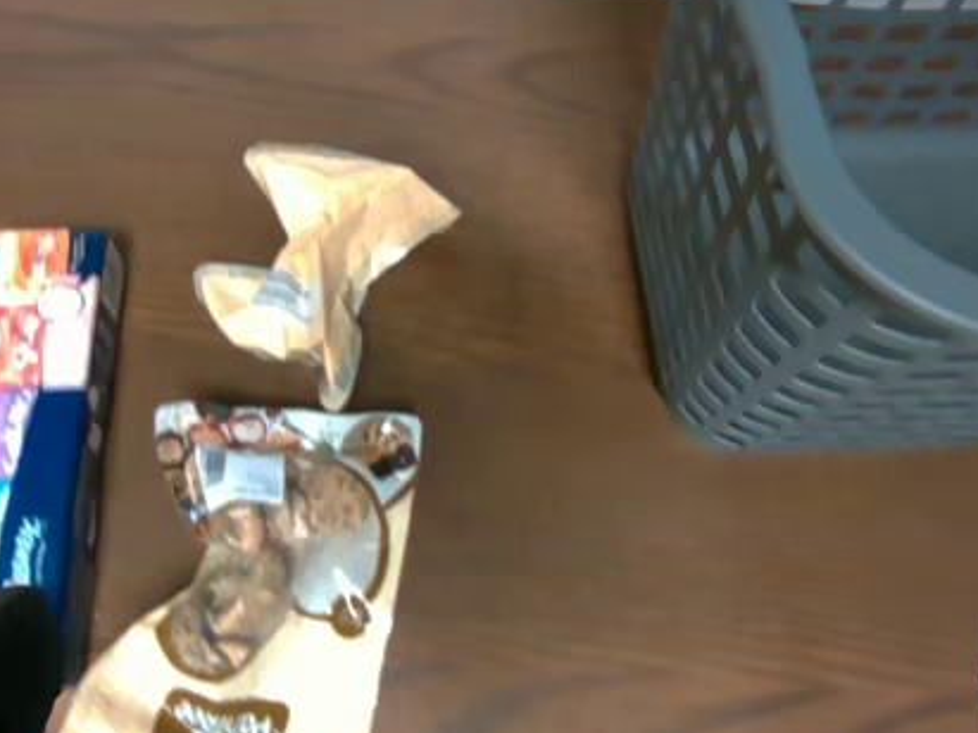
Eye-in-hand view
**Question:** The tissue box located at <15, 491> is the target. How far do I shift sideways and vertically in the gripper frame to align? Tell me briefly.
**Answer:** Move 8.4 inches left and 6.7 inches down.

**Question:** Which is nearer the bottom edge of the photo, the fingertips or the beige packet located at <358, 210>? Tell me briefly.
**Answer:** The fingertips are nearer the bottom of the photo than the beige packet located at <358, 210>.

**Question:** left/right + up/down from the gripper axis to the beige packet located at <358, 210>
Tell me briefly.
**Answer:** Move the gripper 1.7 inches left and 2.4 inches down.

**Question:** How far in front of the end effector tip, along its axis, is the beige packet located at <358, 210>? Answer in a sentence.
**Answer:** The approach depth from the fingertips to the beige packet located at <358, 210> is about 16.4 inches.

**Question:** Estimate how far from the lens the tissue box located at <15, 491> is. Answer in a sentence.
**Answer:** From the look of it, the tissue box located at <15, 491> is 15.9 inches from the camera.

